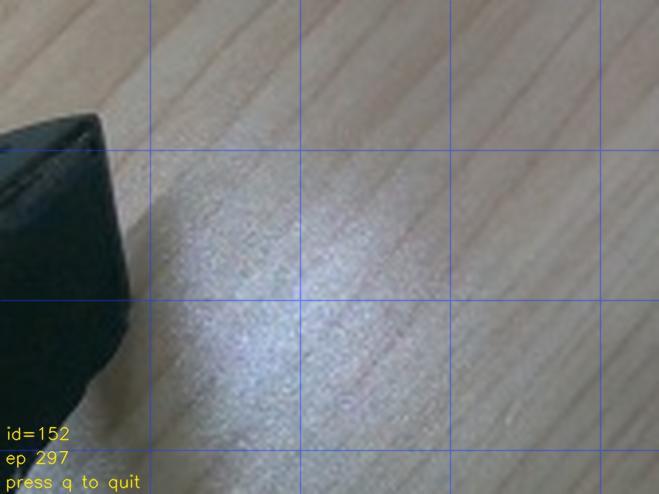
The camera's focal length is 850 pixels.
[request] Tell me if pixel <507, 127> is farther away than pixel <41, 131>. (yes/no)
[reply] yes
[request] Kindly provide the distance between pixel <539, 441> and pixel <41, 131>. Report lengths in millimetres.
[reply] around 60 mm
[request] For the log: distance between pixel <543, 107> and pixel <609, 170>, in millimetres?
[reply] around 12 mm
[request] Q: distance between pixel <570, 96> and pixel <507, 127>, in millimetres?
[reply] around 9 mm
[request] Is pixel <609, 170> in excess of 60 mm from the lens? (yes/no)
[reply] yes
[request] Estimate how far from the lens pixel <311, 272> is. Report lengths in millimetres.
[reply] around 103 mm
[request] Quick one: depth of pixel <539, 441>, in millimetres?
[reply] around 94 mm
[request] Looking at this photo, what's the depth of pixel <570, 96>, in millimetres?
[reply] around 104 mm
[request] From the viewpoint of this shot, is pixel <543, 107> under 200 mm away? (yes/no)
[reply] yes
